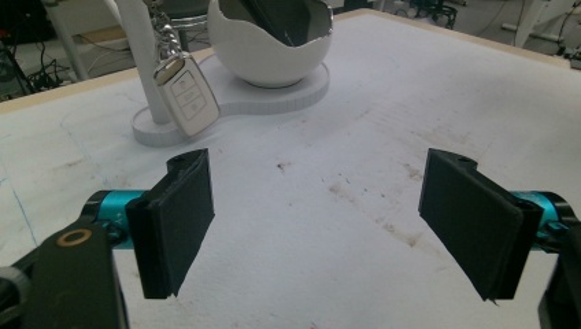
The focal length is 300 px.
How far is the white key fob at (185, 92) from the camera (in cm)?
25.4
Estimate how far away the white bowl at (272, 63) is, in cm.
31.0
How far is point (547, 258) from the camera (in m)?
0.202
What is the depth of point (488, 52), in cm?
50.4
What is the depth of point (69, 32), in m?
1.427
